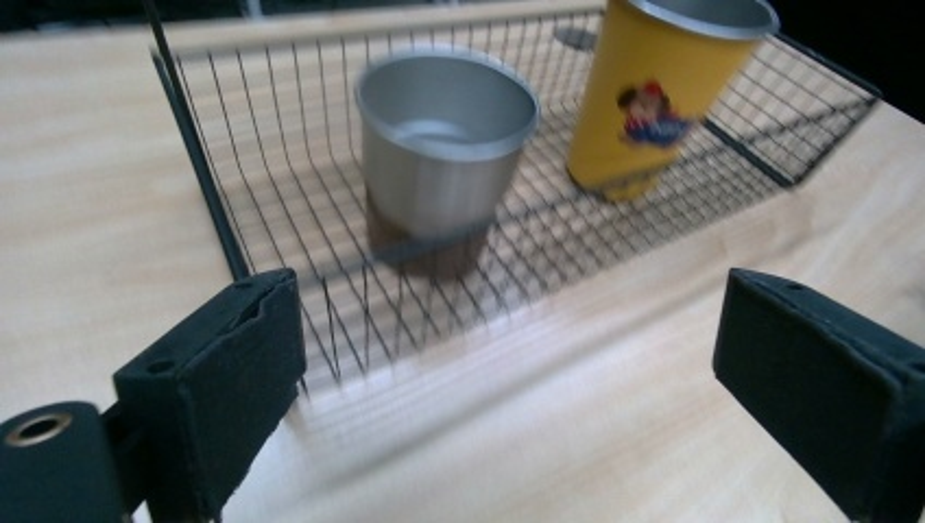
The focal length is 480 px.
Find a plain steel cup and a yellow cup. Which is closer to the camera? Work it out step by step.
Plain steel cup: at (448, 105), depth ≈ 24.4 cm
Yellow cup: at (675, 44), depth ≈ 21.6 cm
Comparison: 21.6 < 24.4
Closer to the camera: yellow cup
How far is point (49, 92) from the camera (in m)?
0.29
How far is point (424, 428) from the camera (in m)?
0.20
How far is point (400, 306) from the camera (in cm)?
23.1
